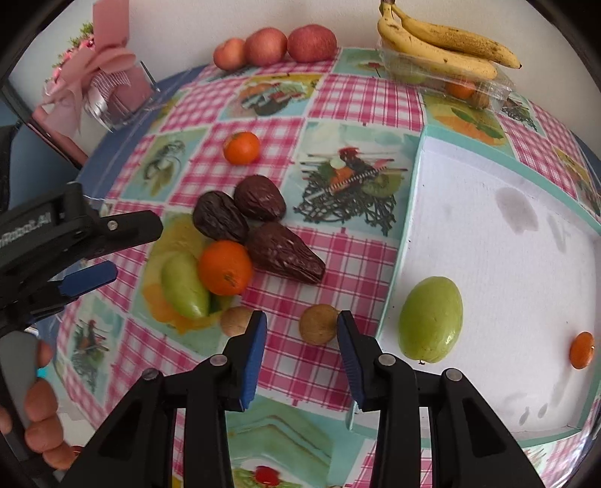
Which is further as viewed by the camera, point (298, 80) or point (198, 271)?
point (298, 80)

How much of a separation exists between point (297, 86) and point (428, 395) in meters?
0.315

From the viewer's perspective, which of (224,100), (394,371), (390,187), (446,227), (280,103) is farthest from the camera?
(224,100)

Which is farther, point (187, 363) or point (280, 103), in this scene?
point (280, 103)

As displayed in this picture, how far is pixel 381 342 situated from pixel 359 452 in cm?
8.2

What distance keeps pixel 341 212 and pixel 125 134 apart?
464mm

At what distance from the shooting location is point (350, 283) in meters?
0.151

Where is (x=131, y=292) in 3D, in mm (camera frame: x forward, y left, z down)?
(185, 169, 34)

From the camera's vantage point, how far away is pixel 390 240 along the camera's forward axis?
0.505ft

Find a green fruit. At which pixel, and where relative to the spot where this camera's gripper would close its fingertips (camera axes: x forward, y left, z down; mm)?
(431, 319), offset (-29, -66, -5)

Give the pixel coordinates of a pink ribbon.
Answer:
(116, 59)

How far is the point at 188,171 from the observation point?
219 millimetres

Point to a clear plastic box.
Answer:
(488, 92)

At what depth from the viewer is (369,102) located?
0.647 feet

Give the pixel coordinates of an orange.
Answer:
(581,350)

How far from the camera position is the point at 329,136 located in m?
0.193

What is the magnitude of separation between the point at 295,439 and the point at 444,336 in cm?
11.6

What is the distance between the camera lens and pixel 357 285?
0.492 feet

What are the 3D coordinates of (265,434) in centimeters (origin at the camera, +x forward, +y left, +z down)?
(12.6, 2.4, 12.4)

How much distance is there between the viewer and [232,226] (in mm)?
161

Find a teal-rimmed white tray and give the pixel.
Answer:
(507,240)

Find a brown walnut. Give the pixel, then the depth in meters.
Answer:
[318,324], 0.126 meters

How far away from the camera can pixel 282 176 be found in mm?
190
